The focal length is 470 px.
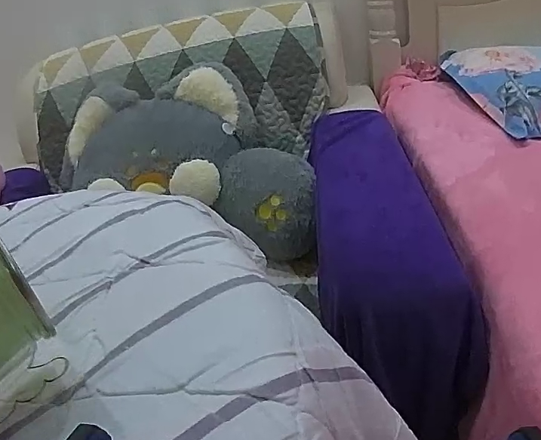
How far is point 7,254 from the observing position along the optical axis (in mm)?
165

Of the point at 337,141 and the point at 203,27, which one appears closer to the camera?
the point at 337,141

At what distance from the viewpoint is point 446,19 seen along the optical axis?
973mm

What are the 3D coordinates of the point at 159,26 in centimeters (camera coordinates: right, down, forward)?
(-25.8, -45.6, 99.9)

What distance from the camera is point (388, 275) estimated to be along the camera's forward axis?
18.24 inches

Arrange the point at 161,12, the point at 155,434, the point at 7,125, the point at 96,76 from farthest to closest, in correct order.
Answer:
the point at 7,125
the point at 161,12
the point at 96,76
the point at 155,434

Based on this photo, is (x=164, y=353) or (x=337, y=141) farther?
(x=337, y=141)

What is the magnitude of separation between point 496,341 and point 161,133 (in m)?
0.653

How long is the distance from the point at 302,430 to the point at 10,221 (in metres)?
0.338

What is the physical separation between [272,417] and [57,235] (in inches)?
9.33

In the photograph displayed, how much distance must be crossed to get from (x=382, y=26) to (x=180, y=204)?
33.55 inches

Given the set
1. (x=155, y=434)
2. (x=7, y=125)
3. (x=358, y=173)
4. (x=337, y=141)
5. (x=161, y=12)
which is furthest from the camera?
(x=7, y=125)

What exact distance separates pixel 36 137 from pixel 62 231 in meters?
0.790

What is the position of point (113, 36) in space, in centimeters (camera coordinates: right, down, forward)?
(-37.9, -45.4, 102.7)

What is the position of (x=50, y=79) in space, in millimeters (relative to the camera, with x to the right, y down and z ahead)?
(-510, -344, 973)

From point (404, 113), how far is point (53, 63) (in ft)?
2.653

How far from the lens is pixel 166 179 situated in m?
0.821

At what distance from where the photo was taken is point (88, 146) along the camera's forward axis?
2.833 feet

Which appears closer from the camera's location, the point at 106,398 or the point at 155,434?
the point at 155,434

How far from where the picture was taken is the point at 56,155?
38.31 inches

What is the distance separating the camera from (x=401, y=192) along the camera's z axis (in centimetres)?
59.3

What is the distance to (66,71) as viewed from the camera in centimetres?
97.3

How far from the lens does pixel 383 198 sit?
1.925ft
